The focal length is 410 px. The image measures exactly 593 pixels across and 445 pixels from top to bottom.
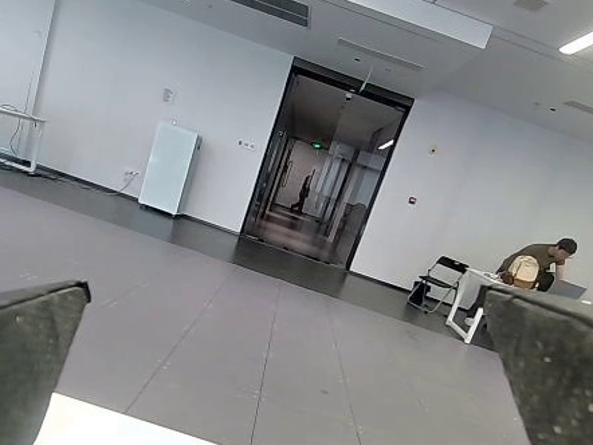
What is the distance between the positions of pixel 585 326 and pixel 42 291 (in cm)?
9.4

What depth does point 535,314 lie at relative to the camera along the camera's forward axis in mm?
74

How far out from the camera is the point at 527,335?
2.97 inches

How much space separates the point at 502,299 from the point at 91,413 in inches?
15.80

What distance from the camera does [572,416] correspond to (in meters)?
0.063

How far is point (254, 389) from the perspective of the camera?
1923 mm

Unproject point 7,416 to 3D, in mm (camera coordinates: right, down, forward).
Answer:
(-47, 32, 63)

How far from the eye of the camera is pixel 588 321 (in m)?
0.063

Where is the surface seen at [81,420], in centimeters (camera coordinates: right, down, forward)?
(-19.7, 18.0, 35.1)

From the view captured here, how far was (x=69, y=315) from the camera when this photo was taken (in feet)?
0.274

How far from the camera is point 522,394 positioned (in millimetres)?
76

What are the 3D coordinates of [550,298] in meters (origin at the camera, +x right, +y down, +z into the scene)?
(0.047, 0.014, 0.075)

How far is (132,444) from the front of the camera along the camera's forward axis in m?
0.344

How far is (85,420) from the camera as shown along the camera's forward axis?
1.156ft
